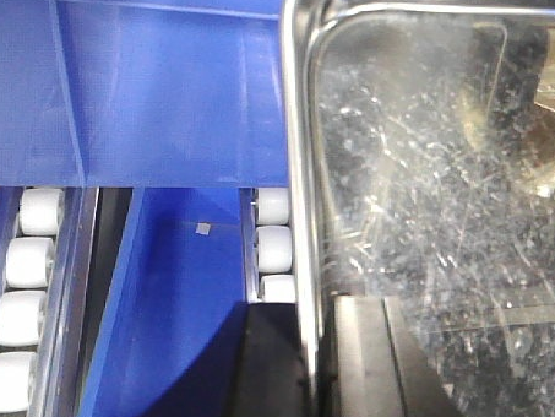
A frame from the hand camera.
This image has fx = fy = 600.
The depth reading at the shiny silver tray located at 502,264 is 162 mm.
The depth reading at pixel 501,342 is 154 mm.
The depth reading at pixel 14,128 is 342 mm.
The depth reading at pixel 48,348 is 372 mm.
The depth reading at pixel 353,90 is 166 mm.
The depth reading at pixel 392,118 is 165 mm.
